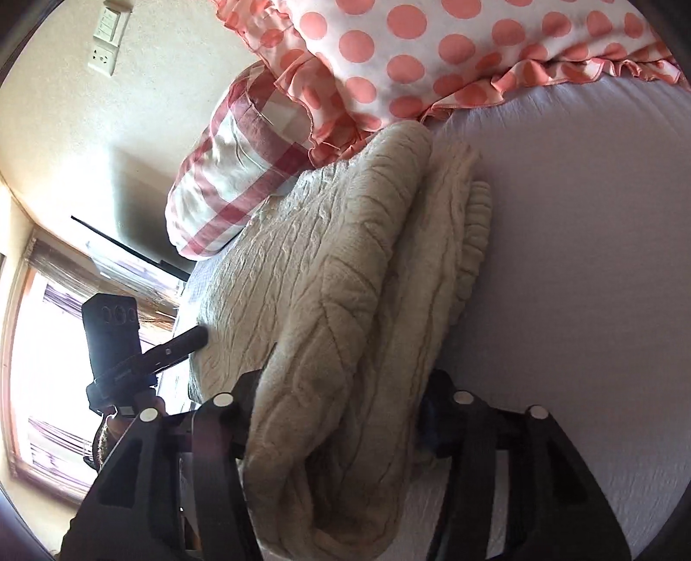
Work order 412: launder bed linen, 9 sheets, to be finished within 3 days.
Tell me the distance between the camera and the sweater seen at (328, 302). Reply in plain English. -> In this image, the depth of the sweater seen at (328, 302) is roughly 8.1cm.
Tell me how far into the scene pixel (197, 162) sits, measured from the camera. Reply in plain English. -> From the viewpoint of this photo, pixel (197, 162) is 29.9cm away.
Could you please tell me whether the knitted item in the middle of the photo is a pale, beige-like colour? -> Yes, the knitted item in the middle is a pale beige colour.
Would you say pixel (153, 466) lies more than 2cm from where the camera is? Answer yes or no. -> Yes
Say the depth of pixel (373, 337). Reply in plain English. -> The distance from the camera to pixel (373, 337) is 8.8cm.
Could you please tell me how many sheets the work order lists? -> The work order lists 9 sheets.
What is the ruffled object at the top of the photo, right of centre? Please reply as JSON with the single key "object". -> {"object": "pillow"}
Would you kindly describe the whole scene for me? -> A beige cable-knit garment lies bunched up on a bed with a greyish-lavender sheet, between the black jaws of a gripper in the foreground. A polka-dot pillow and a red-and-white checked pillow are behind it. At the left, another black gripper device touches the garment, with a bright window beyond it.
